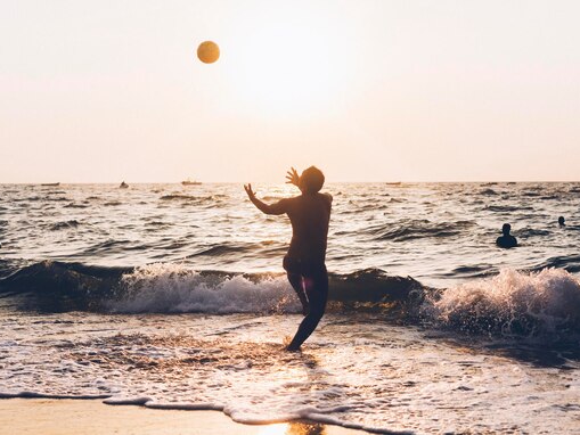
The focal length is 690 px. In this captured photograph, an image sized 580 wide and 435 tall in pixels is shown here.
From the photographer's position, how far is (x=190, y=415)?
20.2 ft

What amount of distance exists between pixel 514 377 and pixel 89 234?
2281 centimetres

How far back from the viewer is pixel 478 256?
62.1ft

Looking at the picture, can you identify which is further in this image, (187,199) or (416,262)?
(187,199)

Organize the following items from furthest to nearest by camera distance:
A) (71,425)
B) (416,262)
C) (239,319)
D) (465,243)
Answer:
(465,243), (416,262), (239,319), (71,425)

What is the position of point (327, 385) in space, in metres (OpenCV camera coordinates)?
(0.38, 1.70, 7.01)

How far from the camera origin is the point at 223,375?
7.55 m

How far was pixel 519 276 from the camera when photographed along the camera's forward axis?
11.4 m

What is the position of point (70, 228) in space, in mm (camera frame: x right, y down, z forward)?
(-9629, 475, 30577)

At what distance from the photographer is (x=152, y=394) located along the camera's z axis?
6805 millimetres

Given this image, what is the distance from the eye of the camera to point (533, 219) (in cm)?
3517

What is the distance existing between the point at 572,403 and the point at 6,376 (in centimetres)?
580

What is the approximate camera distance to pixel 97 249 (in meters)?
22.1

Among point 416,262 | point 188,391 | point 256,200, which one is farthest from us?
point 416,262

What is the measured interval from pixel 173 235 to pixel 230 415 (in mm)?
20862

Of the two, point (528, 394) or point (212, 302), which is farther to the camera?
point (212, 302)

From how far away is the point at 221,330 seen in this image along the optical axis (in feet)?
34.8

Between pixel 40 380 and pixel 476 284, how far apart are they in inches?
291

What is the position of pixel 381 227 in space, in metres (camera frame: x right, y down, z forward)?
(3.72, 0.40, 28.24)

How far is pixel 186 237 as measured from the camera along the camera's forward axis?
25.6m

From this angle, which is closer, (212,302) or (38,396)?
(38,396)

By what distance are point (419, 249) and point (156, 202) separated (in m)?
44.2

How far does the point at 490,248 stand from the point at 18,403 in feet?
55.3
